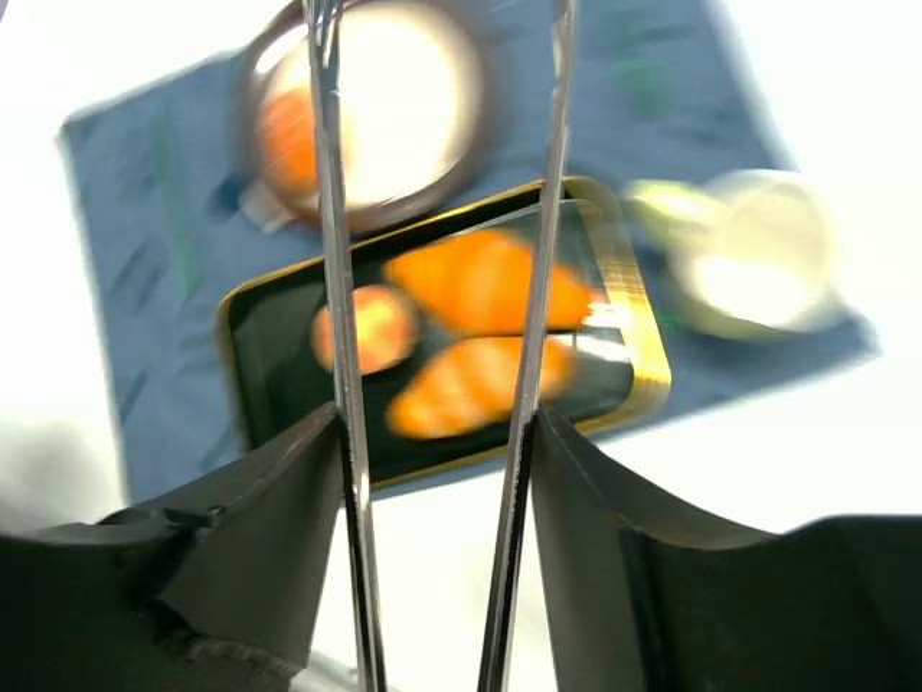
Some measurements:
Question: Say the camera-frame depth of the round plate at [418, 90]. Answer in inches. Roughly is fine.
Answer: Roughly 18 inches from the viewpoint.

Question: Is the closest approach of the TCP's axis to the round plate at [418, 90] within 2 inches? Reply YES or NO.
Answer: NO

